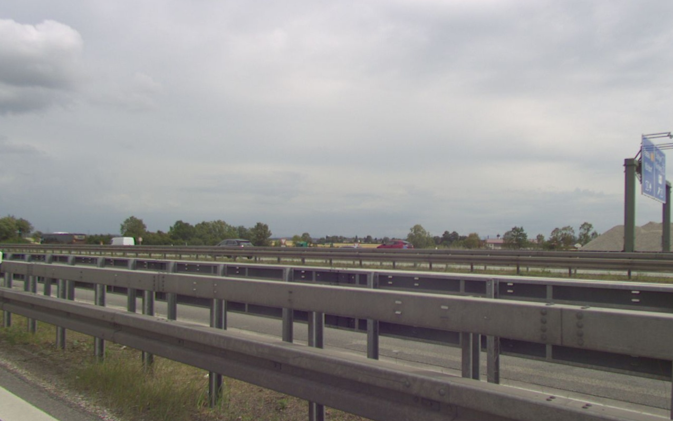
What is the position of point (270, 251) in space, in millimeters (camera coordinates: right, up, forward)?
(-3687, -2260, 29898)

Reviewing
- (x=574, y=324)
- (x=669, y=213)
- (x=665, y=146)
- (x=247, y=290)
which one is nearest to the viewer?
(x=574, y=324)

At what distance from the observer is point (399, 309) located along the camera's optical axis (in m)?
10.8

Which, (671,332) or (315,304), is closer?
(671,332)

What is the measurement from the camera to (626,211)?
34771 millimetres

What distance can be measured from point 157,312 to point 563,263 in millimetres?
14306

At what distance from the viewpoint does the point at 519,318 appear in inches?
374

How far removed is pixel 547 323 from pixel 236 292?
8.71 m

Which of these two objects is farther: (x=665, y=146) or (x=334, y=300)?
(x=665, y=146)

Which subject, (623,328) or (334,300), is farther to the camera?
(334,300)

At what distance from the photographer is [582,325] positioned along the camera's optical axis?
876cm

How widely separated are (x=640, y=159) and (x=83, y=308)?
36665 millimetres

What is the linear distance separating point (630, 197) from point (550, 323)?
30565 millimetres

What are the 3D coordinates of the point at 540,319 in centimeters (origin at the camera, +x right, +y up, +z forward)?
(367, -192, 927)

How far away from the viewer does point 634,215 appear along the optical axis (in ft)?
113

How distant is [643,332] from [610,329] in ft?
1.54

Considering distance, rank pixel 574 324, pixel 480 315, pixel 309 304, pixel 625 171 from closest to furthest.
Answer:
pixel 574 324 → pixel 480 315 → pixel 309 304 → pixel 625 171

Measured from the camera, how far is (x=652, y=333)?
7909mm

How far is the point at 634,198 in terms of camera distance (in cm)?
3455

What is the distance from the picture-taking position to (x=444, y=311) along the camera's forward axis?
1040cm

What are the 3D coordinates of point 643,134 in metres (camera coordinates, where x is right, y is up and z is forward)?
(21.35, 5.07, 35.97)

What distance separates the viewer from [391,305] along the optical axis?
11.5 m

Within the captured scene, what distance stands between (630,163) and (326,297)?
97.9 ft
